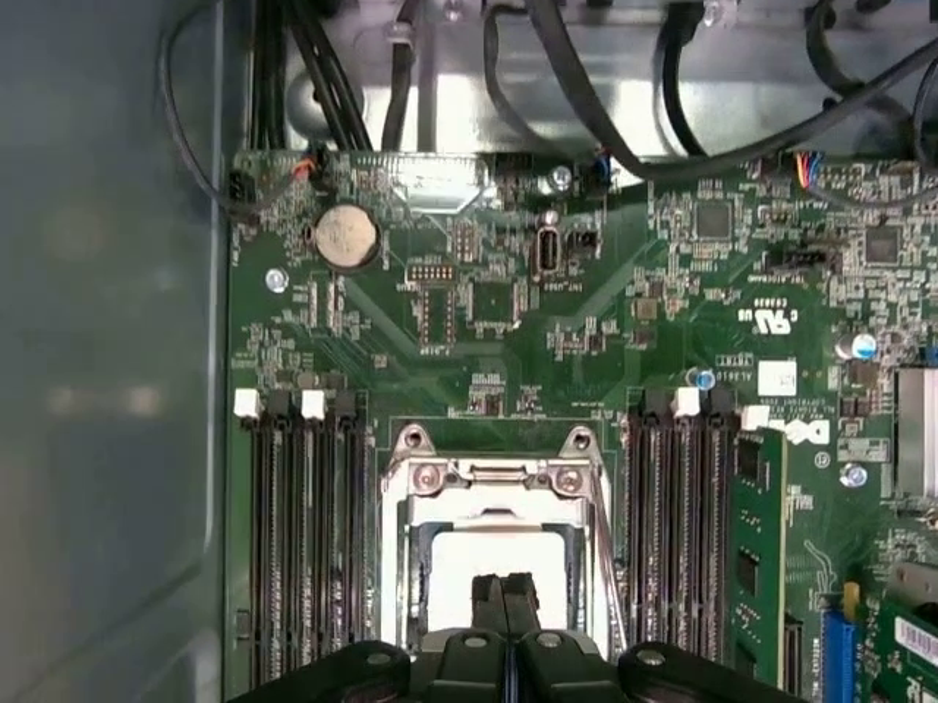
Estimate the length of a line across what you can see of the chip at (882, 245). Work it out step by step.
Real size ≈ 1.3 cm
Edges: (882, 226), (882, 264)
Size in pixels = 264 − 226 = 38 px
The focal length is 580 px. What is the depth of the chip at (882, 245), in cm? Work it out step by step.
Depth = focal length × real size / size in pixels = 580 × 1.3 / 38 = 19.8 cm
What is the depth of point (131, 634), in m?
0.144
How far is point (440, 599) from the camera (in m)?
0.186
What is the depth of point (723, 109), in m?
0.210
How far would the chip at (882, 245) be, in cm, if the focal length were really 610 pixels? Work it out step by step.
Depth = focal length × real size / size in pixels = 610 × 1.3 / 38 = 20.9 cm
